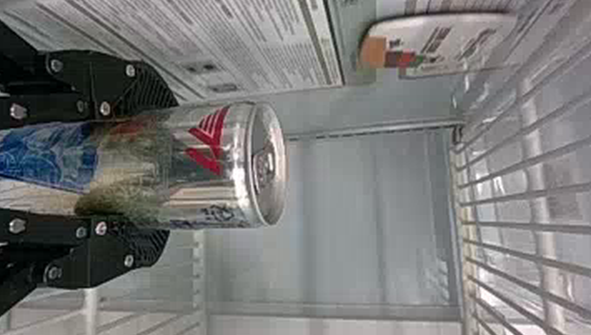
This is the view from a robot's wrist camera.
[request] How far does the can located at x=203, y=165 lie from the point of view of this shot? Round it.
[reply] Around 0.13 metres.
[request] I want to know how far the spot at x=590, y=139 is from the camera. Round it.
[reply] Its depth is about 0.14 metres.
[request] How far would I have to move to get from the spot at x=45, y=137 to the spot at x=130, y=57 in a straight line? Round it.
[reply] ~0.08 metres
